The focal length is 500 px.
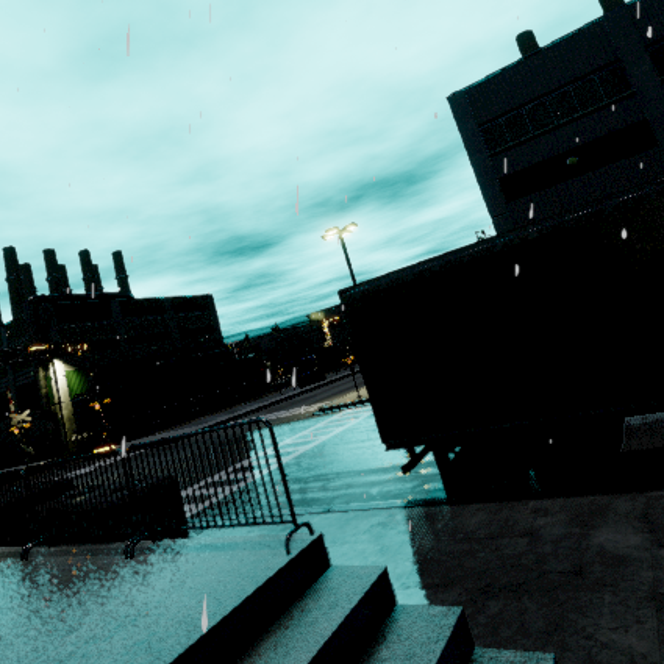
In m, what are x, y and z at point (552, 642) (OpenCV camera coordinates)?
(1.78, 2.52, 4.76)

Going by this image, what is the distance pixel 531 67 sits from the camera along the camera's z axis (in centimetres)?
2602

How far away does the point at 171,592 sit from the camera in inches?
152

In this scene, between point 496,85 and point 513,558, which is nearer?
point 513,558

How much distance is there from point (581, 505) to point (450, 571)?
217cm

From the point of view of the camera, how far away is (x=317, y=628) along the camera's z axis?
11.3 feet

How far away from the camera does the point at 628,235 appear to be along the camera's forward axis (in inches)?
274

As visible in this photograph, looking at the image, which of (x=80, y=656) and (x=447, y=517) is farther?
(x=447, y=517)

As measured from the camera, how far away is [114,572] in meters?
4.65

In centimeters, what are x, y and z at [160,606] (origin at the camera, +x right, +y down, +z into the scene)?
(-123, 188, 367)

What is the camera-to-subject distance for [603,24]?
24321 mm

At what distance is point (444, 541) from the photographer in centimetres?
727

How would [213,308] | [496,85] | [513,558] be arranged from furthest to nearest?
[213,308]
[496,85]
[513,558]

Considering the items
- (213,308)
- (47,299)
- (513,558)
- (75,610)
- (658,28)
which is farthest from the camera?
(213,308)

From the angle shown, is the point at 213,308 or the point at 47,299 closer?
the point at 47,299

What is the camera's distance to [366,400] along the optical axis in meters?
26.7

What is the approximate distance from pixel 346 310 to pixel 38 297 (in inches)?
1948

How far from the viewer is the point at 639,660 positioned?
435 cm

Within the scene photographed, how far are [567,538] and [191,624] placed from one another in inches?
191

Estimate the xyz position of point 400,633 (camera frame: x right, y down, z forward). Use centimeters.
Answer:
(42, 196, 370)

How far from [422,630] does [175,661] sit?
1628 millimetres

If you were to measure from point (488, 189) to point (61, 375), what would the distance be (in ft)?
139

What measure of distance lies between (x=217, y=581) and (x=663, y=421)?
10.3m
